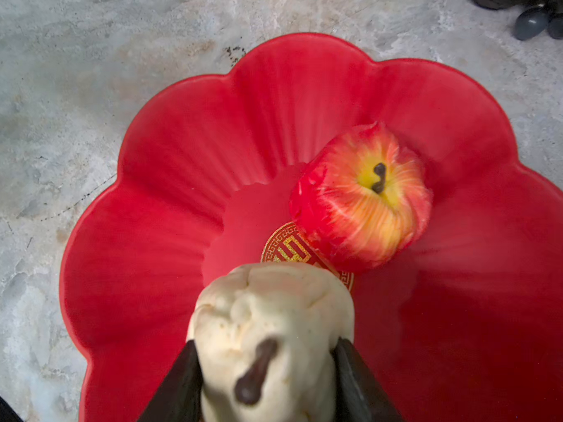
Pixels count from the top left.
i need the depth for the point at (164, 157)
6.8 inches
i need the depth for the point at (200, 140)
7.1 inches
i need the depth for the point at (38, 304)
7.6 inches
i need the depth for the point at (334, 178)
4.9 inches
i need the depth for the point at (152, 68)
9.1 inches
